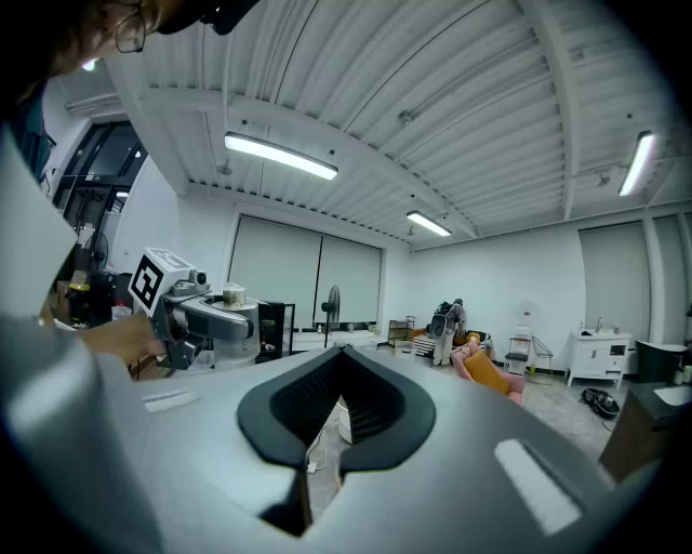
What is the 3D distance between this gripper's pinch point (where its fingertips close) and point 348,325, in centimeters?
399.9

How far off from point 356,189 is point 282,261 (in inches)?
78.58

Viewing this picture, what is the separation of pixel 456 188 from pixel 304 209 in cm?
278.1

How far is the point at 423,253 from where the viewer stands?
4485 millimetres

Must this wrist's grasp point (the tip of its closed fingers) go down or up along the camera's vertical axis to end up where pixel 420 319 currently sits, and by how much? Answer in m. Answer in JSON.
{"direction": "down", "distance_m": 1.230}

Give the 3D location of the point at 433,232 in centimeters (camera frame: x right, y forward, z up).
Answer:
(214.5, 366.5, 101.9)

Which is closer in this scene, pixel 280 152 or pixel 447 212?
pixel 280 152

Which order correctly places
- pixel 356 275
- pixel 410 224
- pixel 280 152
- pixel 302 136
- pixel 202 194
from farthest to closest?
pixel 356 275 > pixel 410 224 > pixel 202 194 > pixel 302 136 > pixel 280 152

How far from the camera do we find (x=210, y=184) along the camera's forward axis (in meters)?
2.18

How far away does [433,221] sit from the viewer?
2440 mm

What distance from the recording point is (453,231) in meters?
3.42

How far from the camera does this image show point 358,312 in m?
4.05

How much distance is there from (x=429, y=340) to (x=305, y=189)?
13.119 feet

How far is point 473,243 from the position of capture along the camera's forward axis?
3294 millimetres

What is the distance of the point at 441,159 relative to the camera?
1.54 metres

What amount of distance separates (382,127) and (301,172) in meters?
1.30

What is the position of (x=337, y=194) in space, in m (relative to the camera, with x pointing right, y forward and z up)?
(-0.126, 2.617, 1.349)

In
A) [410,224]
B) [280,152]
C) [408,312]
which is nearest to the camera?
[280,152]

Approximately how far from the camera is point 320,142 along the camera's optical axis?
138.1 cm

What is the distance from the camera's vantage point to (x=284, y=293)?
324.6 cm

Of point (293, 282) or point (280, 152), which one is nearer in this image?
point (280, 152)

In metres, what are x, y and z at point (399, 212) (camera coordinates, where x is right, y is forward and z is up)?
(1.061, 3.011, 1.197)

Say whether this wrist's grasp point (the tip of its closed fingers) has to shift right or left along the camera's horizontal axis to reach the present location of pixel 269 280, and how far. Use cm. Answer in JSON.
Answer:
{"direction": "left", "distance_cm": 150.9}

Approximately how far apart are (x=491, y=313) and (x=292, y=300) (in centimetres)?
425.0

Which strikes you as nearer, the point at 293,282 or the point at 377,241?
the point at 293,282

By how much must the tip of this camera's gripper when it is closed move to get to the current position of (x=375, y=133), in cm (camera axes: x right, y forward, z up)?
(32.3, 127.5, 150.8)

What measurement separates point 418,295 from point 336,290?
8.940 ft
